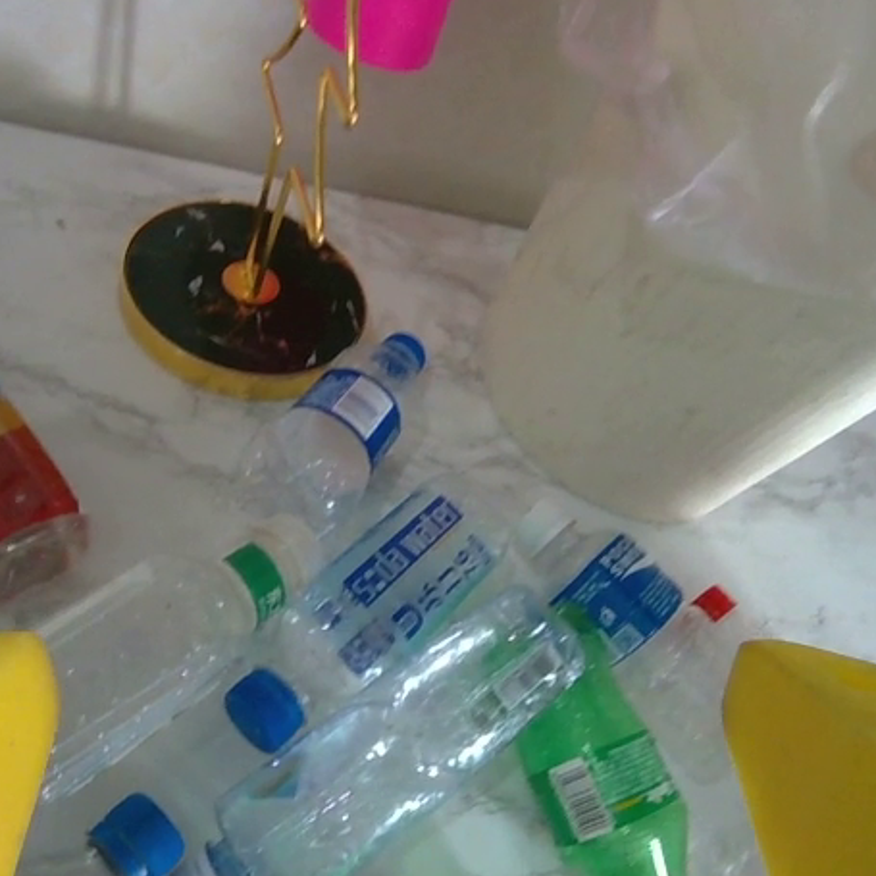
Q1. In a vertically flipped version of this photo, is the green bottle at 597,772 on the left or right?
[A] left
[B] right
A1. [B] right

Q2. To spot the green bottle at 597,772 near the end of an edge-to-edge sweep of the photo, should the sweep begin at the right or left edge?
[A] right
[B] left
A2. [B] left

